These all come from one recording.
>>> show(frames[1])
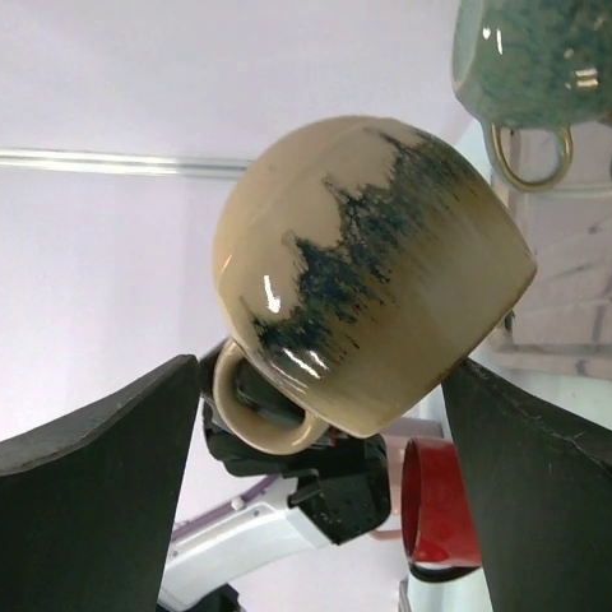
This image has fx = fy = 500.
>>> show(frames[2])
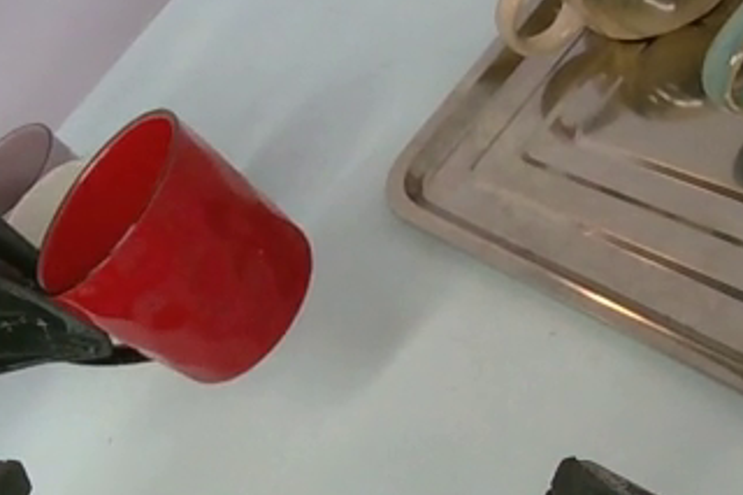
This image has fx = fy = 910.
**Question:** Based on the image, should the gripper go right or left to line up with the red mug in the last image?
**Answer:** left

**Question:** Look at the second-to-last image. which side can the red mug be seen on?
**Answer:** right

